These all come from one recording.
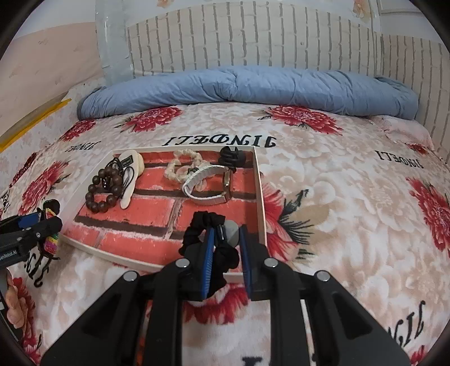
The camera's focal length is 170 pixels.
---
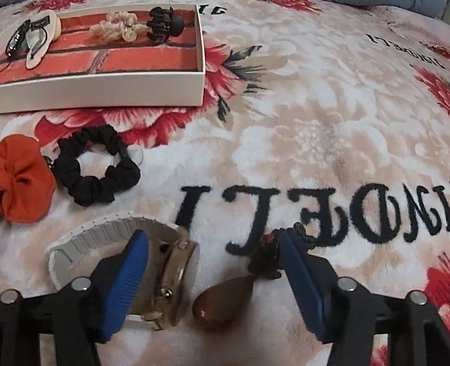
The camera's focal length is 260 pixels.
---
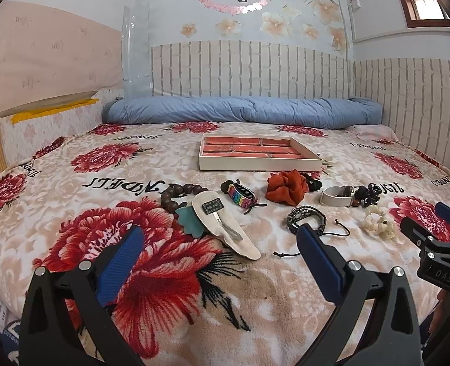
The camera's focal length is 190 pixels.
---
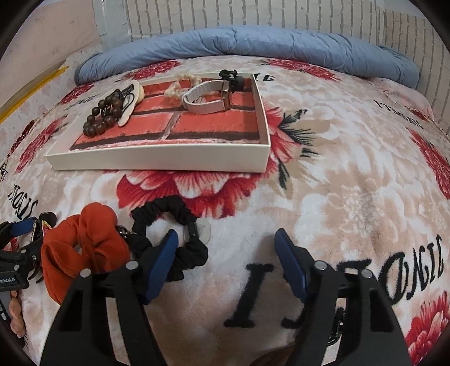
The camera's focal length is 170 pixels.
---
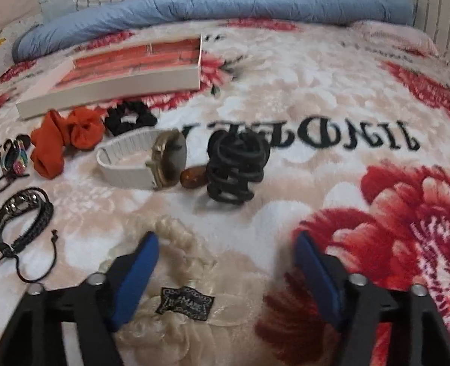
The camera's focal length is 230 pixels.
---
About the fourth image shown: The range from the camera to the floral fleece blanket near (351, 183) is 15 centimeters.
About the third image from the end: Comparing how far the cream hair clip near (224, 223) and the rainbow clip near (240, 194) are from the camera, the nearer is the cream hair clip.
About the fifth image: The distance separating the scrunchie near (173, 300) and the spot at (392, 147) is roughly 24 centimeters.
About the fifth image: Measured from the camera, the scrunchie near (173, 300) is 10 centimeters away.
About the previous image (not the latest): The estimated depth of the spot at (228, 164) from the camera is 16 centimeters.
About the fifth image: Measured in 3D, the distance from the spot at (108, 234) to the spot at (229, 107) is 19 centimeters.
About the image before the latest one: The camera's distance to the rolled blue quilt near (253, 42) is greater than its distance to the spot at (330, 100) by 25 centimeters.
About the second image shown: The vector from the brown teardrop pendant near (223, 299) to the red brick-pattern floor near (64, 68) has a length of 30 centimeters.
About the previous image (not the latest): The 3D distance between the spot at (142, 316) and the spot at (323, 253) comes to 13 centimeters.
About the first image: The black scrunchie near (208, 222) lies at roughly 13 centimeters from the camera.
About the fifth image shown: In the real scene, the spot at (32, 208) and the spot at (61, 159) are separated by 6 centimeters, point to point.
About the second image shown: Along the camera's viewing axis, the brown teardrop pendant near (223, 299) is 12 centimeters out.
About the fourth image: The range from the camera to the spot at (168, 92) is 26 centimeters.
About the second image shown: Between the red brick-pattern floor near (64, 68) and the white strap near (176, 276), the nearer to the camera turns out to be the white strap.
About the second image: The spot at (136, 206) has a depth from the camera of 16 centimeters.
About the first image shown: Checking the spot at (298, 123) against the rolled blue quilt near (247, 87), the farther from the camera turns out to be the rolled blue quilt near (247, 87).
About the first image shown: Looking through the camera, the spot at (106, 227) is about 22 centimeters away.
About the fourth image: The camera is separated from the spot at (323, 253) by 11 centimeters.
